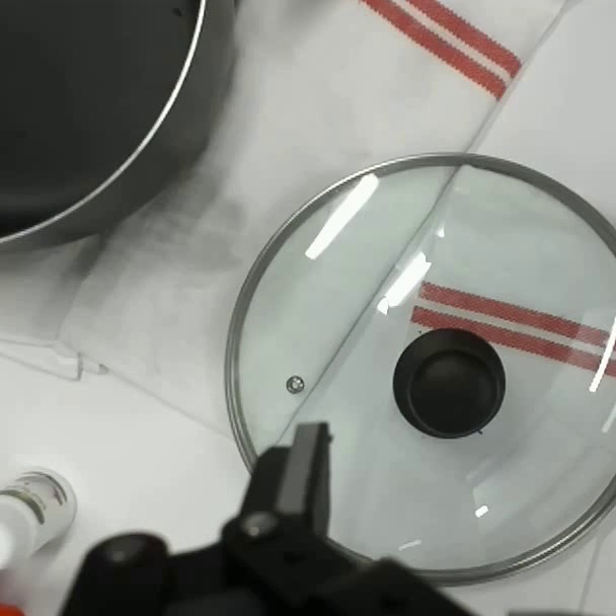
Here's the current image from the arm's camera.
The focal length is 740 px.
<question>With the gripper opened to 3 cm, will the black knob at pixel (450, 373) fit between the fingers?</question>
<answer>no</answer>
<question>So how far away from us is the lid at pixel (417, 297) in this picture? I need it in cm. No need to be exact.</question>
<answer>Approximately 42 cm.</answer>
